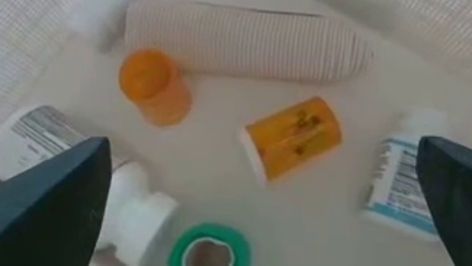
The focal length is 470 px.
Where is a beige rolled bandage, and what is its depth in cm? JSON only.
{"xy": [247, 41], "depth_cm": 37.0}
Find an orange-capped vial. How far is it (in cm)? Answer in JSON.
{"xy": [151, 85], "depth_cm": 34.5}
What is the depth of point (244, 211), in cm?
35.0
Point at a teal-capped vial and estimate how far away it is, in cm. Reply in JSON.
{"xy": [208, 260], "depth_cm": 32.1}
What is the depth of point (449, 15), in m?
0.324
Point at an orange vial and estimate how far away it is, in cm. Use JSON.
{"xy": [295, 138], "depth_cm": 34.1}
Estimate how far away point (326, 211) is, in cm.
34.6
